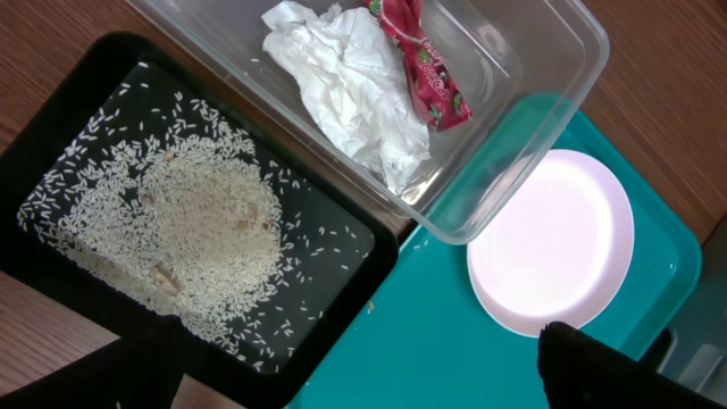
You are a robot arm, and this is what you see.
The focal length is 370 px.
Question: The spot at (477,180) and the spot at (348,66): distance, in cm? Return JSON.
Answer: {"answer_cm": 14}

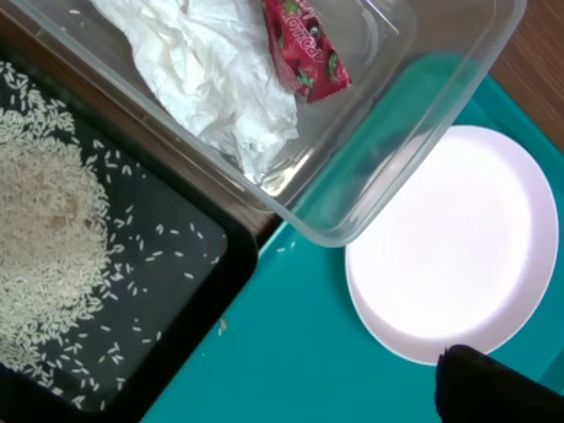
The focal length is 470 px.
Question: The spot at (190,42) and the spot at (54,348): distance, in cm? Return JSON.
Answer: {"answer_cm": 23}

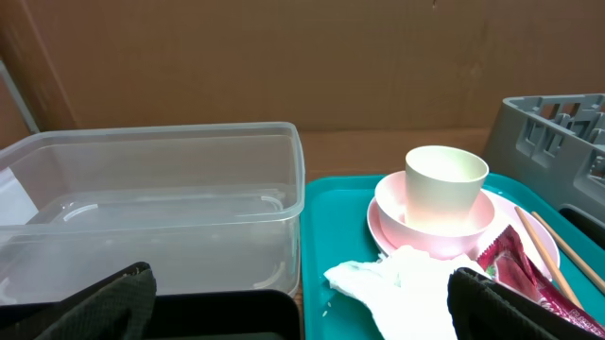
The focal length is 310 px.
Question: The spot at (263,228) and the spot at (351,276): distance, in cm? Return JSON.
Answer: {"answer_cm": 9}

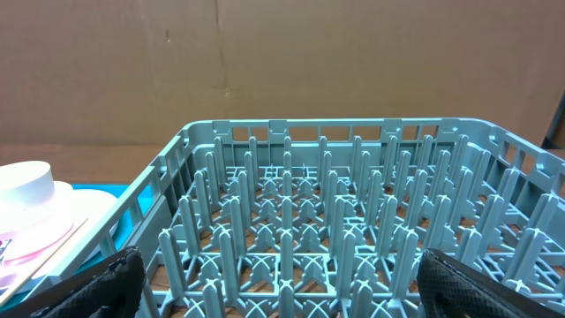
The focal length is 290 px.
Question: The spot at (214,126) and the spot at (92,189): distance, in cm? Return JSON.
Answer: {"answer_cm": 21}

